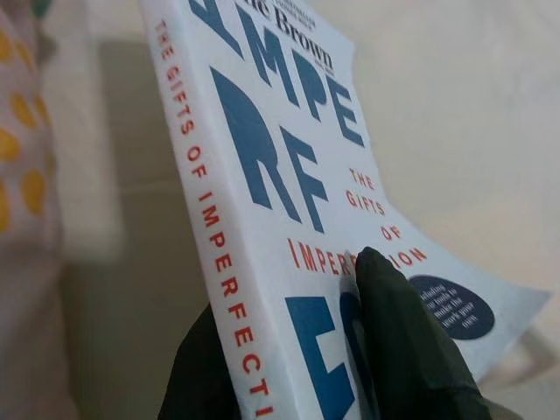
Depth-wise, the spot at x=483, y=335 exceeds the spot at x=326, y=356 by 0.042 m.
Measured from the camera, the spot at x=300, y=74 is 0.144 m away.
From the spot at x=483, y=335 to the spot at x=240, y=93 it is 0.104 m.
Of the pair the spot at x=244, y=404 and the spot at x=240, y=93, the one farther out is the spot at x=240, y=93.
